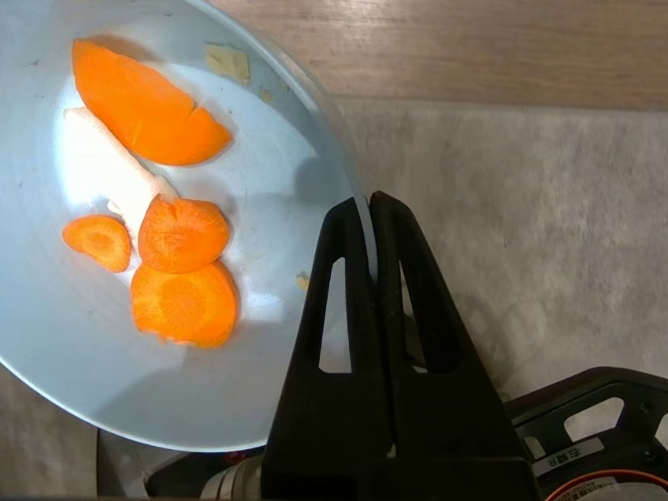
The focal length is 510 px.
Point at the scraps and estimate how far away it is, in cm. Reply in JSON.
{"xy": [167, 254], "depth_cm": 14.3}
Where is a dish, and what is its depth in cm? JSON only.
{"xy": [9, 208], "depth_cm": 14.3}
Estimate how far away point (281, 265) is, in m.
0.151
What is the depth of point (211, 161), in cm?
14.3
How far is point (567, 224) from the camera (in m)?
0.770
